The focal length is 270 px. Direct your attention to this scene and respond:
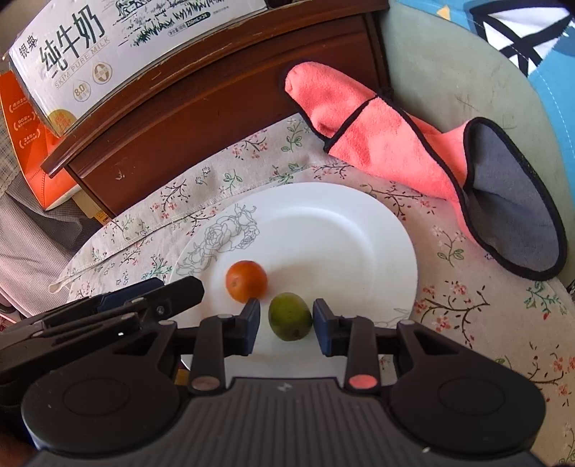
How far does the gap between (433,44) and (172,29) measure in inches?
11.53

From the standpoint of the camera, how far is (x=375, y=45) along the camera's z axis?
25.3 centimetres

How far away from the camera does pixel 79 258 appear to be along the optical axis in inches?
13.53

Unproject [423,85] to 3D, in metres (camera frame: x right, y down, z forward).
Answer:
(0.157, -0.176, 0.232)

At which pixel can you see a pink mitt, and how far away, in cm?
(413,143), 21.5 cm

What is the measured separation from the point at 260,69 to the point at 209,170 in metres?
0.134

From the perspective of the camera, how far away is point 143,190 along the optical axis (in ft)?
1.102

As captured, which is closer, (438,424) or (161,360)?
(438,424)

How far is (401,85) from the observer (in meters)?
0.276

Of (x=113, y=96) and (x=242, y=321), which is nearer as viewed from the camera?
(x=242, y=321)

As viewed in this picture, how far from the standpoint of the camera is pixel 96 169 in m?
0.291

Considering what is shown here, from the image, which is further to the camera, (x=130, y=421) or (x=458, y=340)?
(x=458, y=340)

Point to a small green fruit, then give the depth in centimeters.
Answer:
[290,316], 13.9 centimeters

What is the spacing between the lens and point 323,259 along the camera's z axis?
0.688ft

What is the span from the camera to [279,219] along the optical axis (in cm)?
25.6

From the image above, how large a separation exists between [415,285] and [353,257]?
55mm

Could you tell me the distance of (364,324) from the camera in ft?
0.295

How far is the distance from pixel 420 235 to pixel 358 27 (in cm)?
24.9

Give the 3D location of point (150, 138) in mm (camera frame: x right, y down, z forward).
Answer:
(-166, -129, 285)
